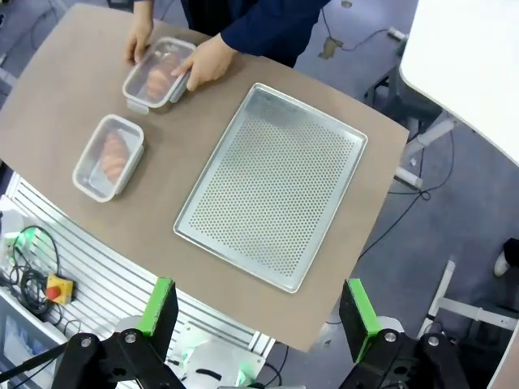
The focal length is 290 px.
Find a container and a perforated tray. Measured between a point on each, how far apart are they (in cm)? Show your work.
Container: pixel (91, 180), depth ≈ 64.7 cm
Perforated tray: pixel (260, 207), depth ≈ 65.0 cm
Offset in the image plane ≈ 42.6 cm
Depth offset = 65.0 − 64.7 = 0.3 cm
Distance = √(offset in the image plane² + depth offset²) = √(42.6² + 0.3²) = 42.6 cm
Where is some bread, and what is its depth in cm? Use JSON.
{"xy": [114, 157], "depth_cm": 63.8}
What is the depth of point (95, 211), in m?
0.65
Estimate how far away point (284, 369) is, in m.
1.45
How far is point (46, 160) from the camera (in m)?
0.66
